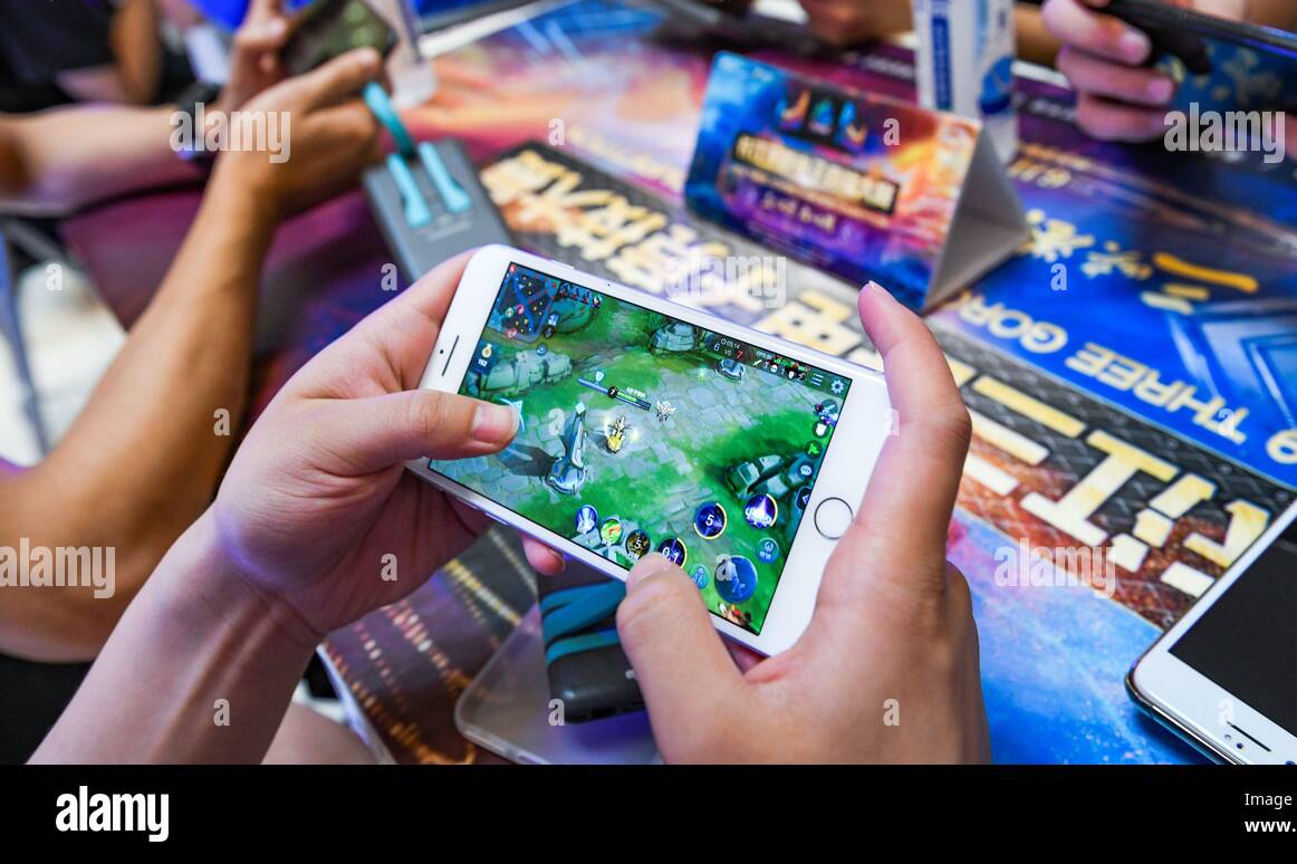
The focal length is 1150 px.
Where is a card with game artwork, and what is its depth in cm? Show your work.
Position in the image: (851, 181)
Edge pixels: (702, 125), (1019, 245)
Size in the image = sqrt((1019 - 702)^2 + (245 - 125)^2) = 339 px
Real size ≈ 16.1 cm
Depth = focal length * real size / size in the image = 1150 * 16.1 / 339 = 54.6 cm
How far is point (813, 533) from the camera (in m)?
0.391
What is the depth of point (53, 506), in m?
0.484
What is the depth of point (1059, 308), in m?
0.535
